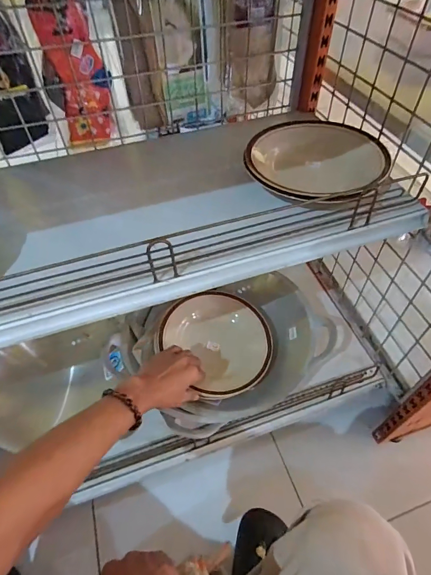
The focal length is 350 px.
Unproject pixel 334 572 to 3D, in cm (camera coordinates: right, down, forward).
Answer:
(9.8, 23.4, 28.5)

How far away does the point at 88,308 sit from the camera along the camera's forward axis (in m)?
0.42

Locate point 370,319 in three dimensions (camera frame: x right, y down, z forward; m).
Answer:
(0.319, 0.066, 0.716)

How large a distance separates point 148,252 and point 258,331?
33.2 cm

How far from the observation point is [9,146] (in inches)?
23.51

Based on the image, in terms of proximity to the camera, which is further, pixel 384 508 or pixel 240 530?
pixel 384 508

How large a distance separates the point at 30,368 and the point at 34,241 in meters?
0.29

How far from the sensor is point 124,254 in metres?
0.40

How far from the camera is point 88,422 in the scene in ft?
1.24

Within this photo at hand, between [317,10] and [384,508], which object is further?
[384,508]

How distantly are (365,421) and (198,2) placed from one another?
87.7 centimetres

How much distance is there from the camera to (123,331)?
0.66 meters

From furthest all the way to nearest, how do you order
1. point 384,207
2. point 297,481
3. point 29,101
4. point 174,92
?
point 297,481 > point 174,92 > point 29,101 > point 384,207

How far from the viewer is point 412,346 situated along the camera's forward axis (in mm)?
612

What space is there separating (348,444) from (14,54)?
37.98 inches

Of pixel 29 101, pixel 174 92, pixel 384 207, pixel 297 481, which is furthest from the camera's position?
pixel 297 481

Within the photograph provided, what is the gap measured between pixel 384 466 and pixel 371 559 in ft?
1.90

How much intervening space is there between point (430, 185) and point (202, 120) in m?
0.41

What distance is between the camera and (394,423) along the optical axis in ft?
2.15

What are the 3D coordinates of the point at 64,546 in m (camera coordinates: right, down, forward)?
(-0.286, 0.490, 0.659)

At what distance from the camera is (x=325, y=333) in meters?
0.59

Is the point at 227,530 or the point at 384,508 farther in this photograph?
the point at 384,508

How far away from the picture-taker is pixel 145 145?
662 millimetres
